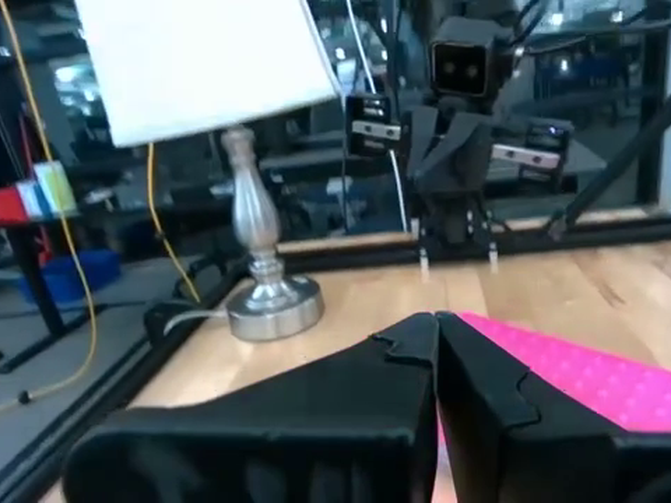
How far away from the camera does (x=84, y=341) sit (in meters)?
2.755

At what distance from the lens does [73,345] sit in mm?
2740

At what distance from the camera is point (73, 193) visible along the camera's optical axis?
7.628ft

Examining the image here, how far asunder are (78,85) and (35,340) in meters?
2.006

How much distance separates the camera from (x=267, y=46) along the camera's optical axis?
440mm

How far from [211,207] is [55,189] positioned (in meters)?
0.773

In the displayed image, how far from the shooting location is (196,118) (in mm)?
433

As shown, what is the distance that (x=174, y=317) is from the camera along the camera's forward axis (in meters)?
0.630

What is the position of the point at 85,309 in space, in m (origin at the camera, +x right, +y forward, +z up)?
(-1.668, 3.188, -0.391)

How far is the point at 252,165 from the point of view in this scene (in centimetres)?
55.3

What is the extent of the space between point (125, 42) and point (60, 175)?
6.975 ft

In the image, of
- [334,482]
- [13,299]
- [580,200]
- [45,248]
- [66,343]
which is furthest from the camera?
[13,299]

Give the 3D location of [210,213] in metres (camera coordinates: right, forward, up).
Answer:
(-0.576, 2.173, 0.179)

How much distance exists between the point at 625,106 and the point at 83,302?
12.188 ft

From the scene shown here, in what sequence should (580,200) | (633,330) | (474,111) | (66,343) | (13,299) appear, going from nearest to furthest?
(474,111)
(633,330)
(580,200)
(66,343)
(13,299)

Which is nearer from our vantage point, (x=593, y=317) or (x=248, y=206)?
(x=593, y=317)

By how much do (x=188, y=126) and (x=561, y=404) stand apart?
0.431 metres

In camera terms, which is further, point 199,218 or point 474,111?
point 199,218

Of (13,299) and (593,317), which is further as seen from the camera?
(13,299)

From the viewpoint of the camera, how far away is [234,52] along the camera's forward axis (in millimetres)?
441

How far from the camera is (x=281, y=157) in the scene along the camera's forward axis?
1163 mm

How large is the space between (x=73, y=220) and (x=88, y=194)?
172 millimetres

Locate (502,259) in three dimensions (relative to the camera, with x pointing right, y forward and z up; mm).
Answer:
(261, 685, -12)
